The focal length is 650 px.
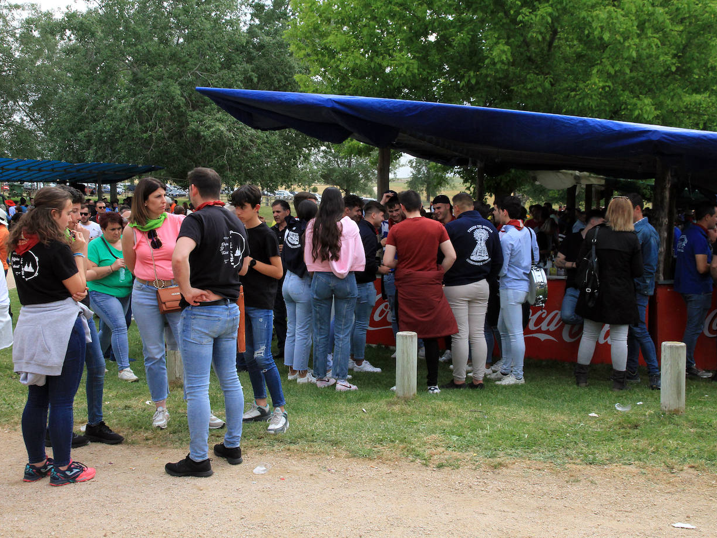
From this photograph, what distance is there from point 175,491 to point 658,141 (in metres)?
5.50

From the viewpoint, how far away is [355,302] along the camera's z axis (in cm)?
642

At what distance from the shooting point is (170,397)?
229 inches

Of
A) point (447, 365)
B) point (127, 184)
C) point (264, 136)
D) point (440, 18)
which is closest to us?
point (447, 365)

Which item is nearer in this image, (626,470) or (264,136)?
(626,470)

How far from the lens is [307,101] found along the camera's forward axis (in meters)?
6.82

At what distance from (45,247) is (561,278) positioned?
19.0ft

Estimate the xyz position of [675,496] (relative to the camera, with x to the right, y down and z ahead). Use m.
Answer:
(1.91, 1.38, 3.95)

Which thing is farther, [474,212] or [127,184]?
[127,184]

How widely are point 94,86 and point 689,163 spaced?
1039 inches

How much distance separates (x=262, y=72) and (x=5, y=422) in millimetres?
25952

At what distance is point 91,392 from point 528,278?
4.20 metres

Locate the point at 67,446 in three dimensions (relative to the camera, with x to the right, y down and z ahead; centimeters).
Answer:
(-180, 109, 396)

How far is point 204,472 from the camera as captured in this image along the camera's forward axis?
4088 mm

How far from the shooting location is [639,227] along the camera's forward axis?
668cm

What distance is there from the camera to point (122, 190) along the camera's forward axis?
75.1 meters

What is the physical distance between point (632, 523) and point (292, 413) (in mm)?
2753

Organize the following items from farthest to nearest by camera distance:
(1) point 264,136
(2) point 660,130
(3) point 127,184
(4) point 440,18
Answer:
(3) point 127,184 > (1) point 264,136 > (4) point 440,18 > (2) point 660,130

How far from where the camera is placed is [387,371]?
7.38 m

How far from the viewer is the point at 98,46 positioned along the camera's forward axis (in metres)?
27.1

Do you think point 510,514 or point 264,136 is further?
point 264,136

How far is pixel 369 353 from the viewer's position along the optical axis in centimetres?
821

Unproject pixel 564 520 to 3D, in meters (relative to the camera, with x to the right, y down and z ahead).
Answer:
(1.14, 1.40, 3.62)
